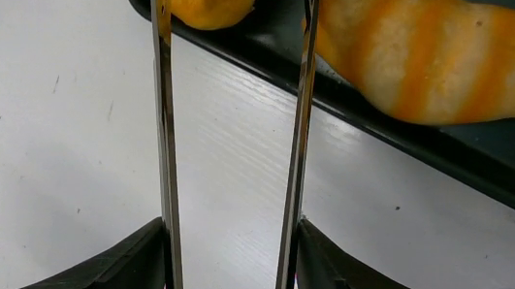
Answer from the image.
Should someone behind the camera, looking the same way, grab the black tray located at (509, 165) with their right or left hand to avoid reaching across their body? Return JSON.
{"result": "right"}
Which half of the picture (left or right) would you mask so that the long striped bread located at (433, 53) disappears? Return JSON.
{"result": "right"}
